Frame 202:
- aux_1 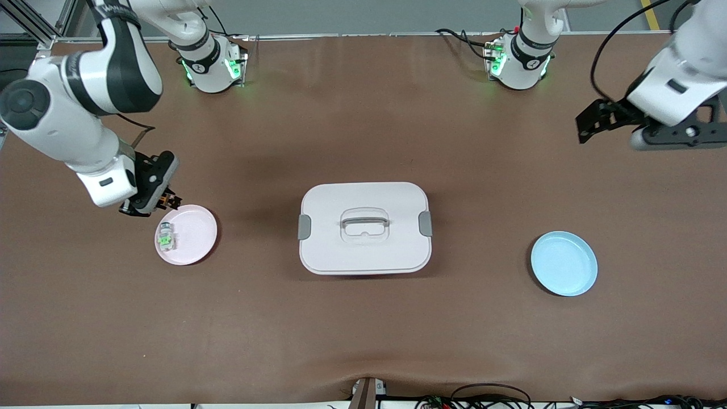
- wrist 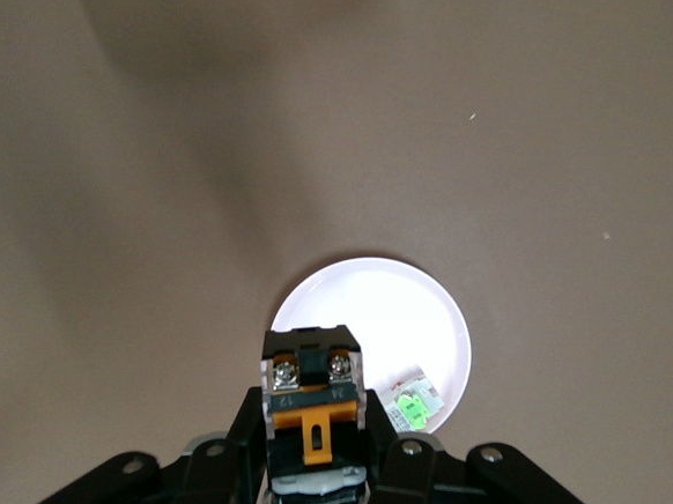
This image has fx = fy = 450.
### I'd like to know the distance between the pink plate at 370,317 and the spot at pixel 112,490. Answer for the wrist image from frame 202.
0.321 metres

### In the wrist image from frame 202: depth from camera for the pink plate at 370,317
0.410 metres

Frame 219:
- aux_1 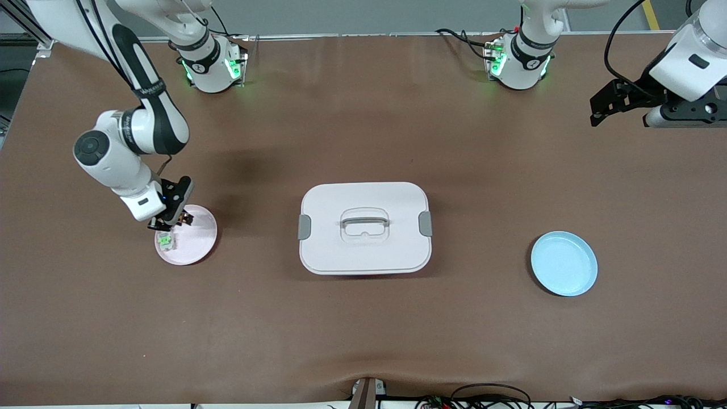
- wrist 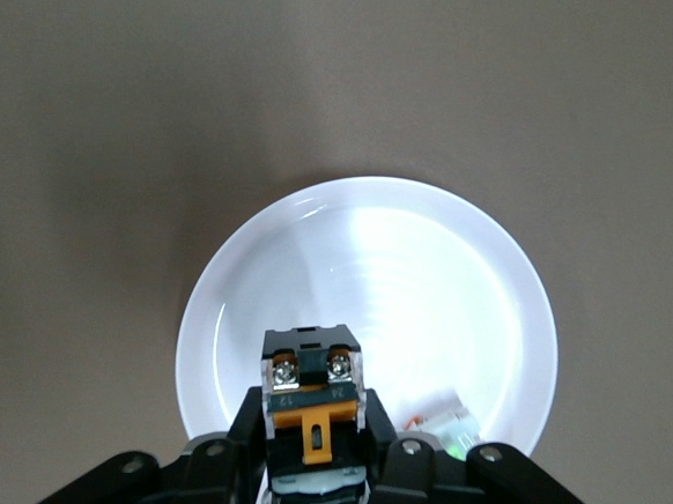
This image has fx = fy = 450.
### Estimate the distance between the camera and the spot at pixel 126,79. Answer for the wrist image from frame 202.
0.391 metres

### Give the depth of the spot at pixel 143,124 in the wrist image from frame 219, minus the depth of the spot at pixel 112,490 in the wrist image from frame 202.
0.110 metres

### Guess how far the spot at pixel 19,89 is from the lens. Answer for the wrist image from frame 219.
0.205 metres

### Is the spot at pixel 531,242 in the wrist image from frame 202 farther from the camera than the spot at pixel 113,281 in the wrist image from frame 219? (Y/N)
Y

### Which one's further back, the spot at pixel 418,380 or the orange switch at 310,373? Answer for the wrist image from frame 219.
the spot at pixel 418,380

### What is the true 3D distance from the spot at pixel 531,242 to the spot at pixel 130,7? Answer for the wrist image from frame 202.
0.411 metres

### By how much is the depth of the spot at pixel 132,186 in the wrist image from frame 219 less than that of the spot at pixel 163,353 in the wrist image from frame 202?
0.207 metres

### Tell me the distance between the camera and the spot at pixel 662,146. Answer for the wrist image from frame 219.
0.229 metres

